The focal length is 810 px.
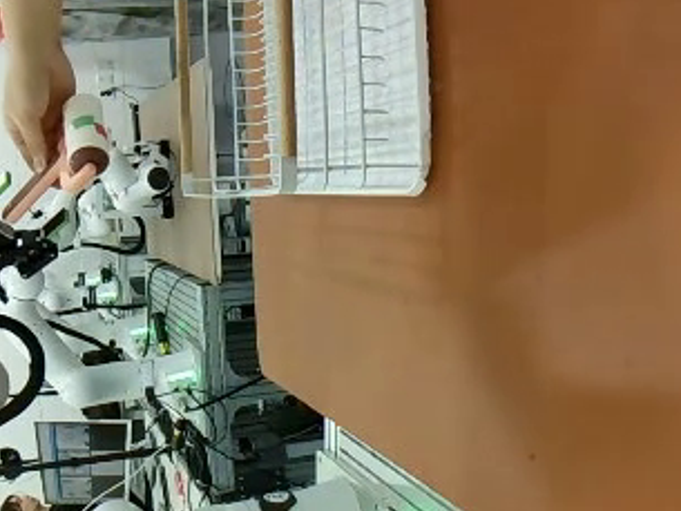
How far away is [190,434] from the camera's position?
239.9cm

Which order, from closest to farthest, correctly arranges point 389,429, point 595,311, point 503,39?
point 595,311 → point 503,39 → point 389,429

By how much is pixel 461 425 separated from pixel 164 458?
2.173 meters

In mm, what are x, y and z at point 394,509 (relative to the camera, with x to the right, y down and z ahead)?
(70, 314, 968)

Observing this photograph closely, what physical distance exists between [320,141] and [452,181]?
23.2 centimetres

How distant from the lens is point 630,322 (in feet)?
1.715

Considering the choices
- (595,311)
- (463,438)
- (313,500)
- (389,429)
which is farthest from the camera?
(313,500)

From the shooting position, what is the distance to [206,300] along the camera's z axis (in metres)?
2.178

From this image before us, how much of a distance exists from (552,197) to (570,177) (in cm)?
3.1

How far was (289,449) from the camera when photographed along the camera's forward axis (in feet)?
7.901

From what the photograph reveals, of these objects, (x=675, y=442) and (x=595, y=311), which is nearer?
(x=675, y=442)

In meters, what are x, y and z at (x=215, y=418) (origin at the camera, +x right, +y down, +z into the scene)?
(-0.353, 0.459, 2.234)

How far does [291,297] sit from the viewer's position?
1236 millimetres

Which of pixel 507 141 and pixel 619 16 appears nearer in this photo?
pixel 619 16

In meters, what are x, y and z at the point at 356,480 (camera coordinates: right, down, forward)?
(0.024, 0.310, 1.088)

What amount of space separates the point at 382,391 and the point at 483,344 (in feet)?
0.795

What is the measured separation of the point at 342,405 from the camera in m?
1.060

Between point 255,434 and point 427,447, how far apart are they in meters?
1.561

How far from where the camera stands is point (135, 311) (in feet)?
9.858

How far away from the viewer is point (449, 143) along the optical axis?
753 millimetres

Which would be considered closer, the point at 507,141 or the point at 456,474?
the point at 507,141

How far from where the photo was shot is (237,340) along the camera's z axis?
2187mm

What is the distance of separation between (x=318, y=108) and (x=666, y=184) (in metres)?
0.518
